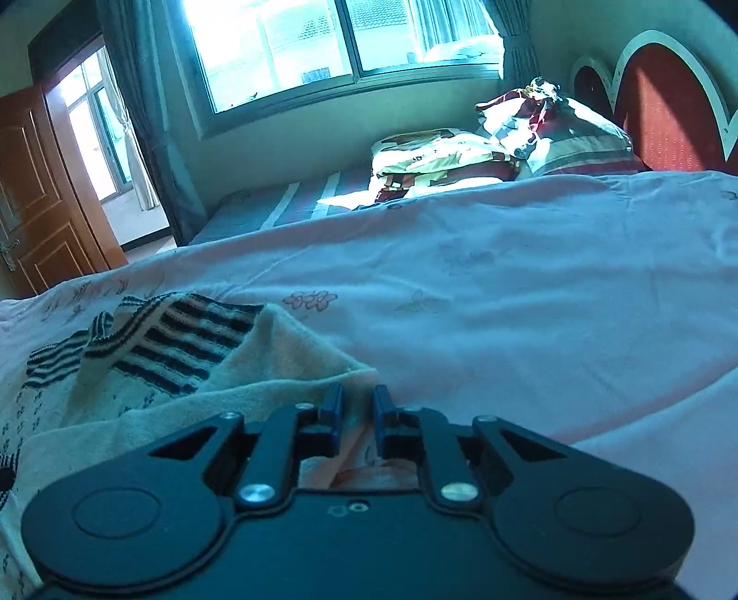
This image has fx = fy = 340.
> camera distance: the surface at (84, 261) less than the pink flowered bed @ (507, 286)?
No
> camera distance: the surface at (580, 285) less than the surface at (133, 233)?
Yes
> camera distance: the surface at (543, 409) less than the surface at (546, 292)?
Yes
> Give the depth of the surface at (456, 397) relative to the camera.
15.3 cm
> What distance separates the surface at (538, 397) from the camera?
14.1 cm
